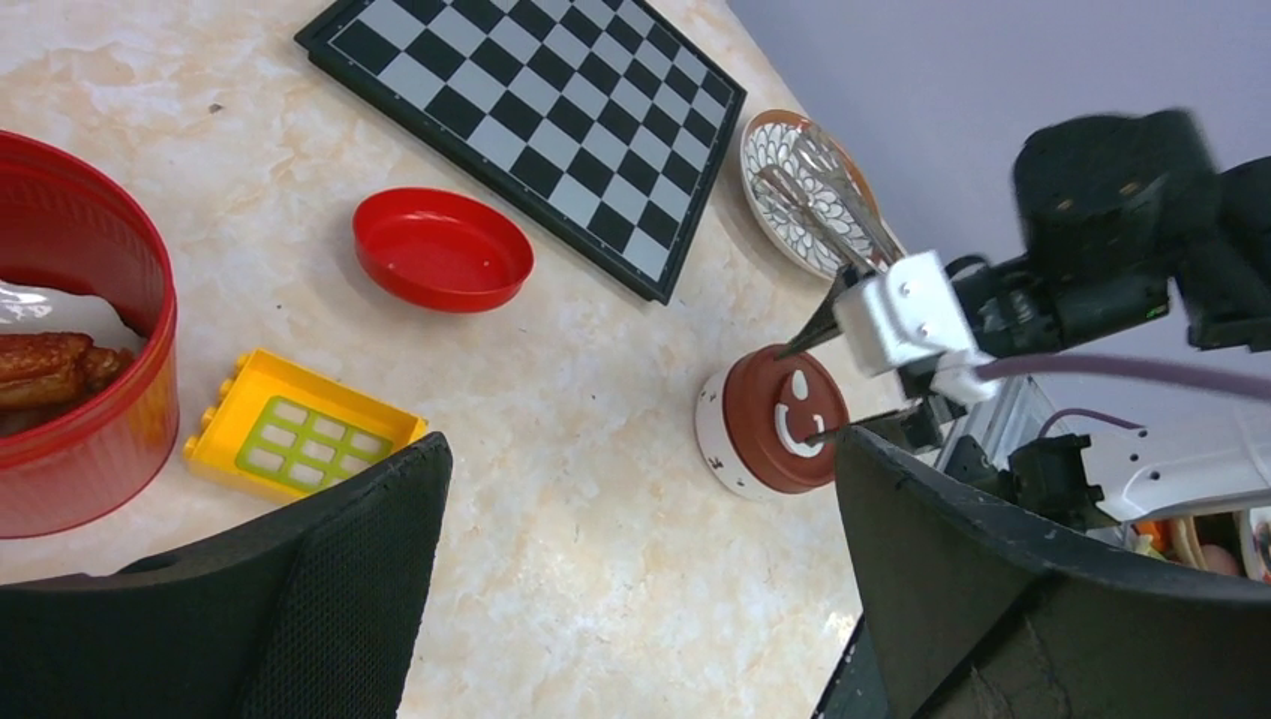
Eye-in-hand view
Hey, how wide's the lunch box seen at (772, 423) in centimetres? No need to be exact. 13 cm
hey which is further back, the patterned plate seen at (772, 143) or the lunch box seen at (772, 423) the patterned plate
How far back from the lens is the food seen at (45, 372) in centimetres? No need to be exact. 24 cm
